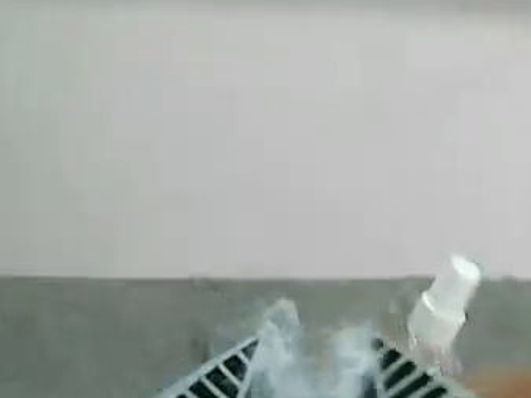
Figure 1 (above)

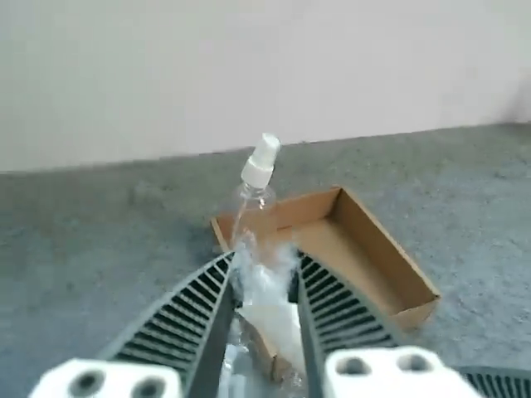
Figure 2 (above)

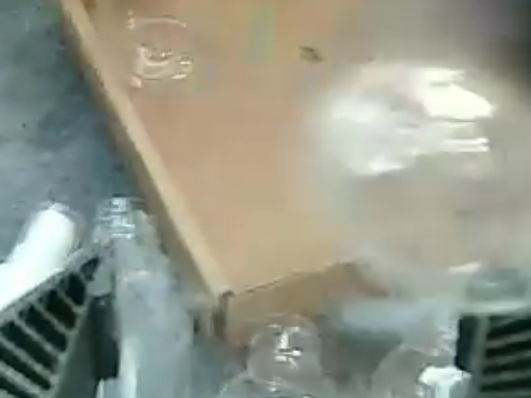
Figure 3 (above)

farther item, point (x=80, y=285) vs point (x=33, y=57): Point (x=33, y=57).
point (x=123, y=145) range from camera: 28 cm.
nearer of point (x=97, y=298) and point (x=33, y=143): Point (x=97, y=298).
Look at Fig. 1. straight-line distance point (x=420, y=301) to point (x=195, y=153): 24 cm.
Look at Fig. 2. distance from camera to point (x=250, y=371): 29 cm.
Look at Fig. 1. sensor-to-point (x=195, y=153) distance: 50 cm.
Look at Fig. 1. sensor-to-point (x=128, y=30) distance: 46 cm.
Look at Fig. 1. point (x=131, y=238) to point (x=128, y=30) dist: 15 cm.
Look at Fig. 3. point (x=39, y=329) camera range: 11 cm.
